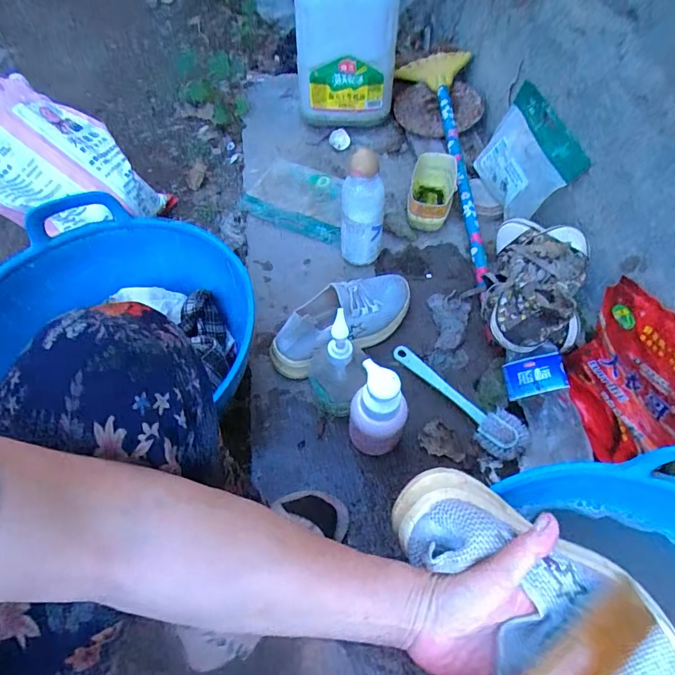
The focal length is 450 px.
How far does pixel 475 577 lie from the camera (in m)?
0.284

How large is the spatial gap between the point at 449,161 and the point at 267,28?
0.899 metres

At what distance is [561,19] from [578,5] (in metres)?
0.036

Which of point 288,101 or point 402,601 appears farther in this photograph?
point 288,101

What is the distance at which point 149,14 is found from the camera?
135.6cm

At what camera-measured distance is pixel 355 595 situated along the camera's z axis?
272mm

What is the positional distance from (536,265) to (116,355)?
1.791 feet

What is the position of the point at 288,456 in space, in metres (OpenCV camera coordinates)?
(-0.064, 0.157, 0.593)

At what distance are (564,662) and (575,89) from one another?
741 mm

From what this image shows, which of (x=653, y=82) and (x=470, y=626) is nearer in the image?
(x=470, y=626)

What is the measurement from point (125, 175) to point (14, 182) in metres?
0.172

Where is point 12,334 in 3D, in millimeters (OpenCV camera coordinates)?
(-486, -5, 672)

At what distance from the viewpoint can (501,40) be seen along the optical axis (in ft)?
3.006

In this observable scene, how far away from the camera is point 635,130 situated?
1.907 feet

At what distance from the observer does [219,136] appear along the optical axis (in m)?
1.045

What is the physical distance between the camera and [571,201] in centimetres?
70.4

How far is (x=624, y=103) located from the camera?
0.596 meters

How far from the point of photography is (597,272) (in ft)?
2.197

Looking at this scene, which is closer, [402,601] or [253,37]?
[402,601]

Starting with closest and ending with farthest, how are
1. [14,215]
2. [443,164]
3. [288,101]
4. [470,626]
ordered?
[470,626], [14,215], [443,164], [288,101]

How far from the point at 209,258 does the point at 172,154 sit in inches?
20.37

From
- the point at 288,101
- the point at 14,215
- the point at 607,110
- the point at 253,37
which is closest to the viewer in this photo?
the point at 607,110

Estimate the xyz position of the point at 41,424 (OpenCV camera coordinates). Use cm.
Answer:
(-16.6, 4.9, 25.2)
